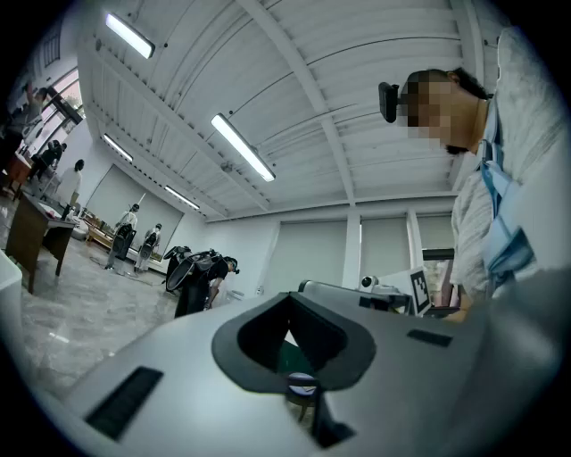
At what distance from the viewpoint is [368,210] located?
229.9 centimetres

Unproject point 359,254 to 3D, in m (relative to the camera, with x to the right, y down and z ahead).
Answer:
(1.260, 0.460, 2.086)

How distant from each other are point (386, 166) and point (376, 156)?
25.7 cm

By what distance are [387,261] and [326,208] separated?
157.9 cm

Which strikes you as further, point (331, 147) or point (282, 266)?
point (282, 266)

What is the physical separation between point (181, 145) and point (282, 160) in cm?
221.1

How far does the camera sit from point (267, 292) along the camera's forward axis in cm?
266.3

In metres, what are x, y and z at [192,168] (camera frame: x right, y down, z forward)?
(-2.334, -1.492, 2.806)

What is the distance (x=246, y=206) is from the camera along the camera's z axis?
3.975m

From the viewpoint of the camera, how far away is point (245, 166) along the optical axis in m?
2.463

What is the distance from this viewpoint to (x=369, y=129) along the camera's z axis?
4.302 feet

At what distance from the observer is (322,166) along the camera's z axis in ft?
6.819

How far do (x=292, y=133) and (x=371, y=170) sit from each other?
1355 mm

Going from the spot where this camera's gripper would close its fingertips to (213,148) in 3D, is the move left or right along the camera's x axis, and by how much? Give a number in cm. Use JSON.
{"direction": "left", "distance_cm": 136.6}

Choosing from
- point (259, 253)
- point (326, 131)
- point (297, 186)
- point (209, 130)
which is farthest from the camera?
point (259, 253)

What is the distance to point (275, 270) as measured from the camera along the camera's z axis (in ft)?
9.412

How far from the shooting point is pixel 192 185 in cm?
353.4

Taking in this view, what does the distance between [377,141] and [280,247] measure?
2.722m

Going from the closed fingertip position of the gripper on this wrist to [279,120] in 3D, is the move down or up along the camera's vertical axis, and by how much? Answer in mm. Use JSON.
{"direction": "up", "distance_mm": 1494}

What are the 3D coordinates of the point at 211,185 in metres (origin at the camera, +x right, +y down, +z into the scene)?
(-2.021, -1.170, 3.328)

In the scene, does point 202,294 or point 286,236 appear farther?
point 286,236

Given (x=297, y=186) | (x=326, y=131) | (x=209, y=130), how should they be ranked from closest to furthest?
1. (x=326, y=131)
2. (x=209, y=130)
3. (x=297, y=186)

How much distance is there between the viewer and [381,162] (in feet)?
5.411

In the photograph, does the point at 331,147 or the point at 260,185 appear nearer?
the point at 331,147

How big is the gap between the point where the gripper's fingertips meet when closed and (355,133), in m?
2.049

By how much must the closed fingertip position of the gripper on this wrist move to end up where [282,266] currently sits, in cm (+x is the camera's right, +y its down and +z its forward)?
(-7.8, 78.5, 272.7)

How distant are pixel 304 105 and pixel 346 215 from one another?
6.613ft
